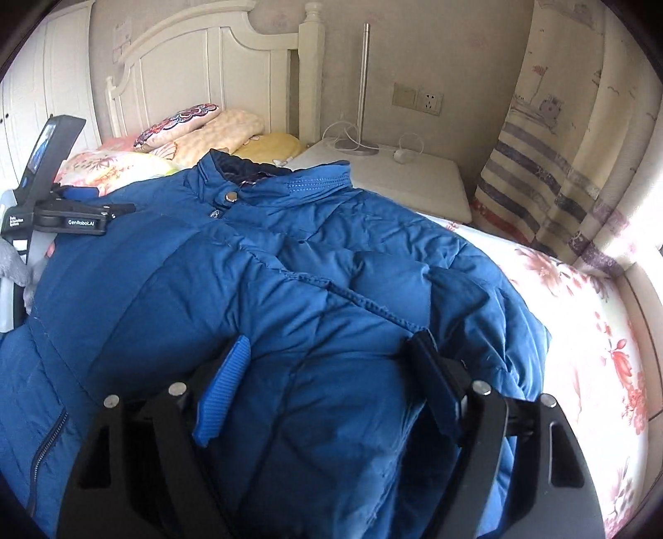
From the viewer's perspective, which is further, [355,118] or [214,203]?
[355,118]

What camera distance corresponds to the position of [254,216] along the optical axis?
0.20m

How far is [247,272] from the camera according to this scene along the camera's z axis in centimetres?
13.5

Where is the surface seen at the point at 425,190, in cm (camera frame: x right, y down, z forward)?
(24.8, -21.8, 61.5)

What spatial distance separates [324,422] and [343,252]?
4.05 inches

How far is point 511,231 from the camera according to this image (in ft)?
1.79

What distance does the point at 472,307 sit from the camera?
0.13 metres

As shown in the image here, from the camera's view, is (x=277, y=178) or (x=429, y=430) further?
(x=277, y=178)

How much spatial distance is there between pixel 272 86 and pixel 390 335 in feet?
3.38

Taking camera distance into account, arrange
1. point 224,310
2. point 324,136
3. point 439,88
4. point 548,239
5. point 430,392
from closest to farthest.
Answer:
point 430,392
point 224,310
point 548,239
point 439,88
point 324,136

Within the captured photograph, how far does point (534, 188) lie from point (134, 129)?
6.467 ft

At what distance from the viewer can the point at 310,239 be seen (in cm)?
17.9

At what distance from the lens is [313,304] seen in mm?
124

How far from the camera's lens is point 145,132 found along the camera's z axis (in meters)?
0.67

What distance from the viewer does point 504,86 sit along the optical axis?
530mm

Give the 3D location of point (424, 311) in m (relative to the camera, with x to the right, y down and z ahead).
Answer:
(0.050, 0.021, 0.131)

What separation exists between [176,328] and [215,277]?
3.6 centimetres
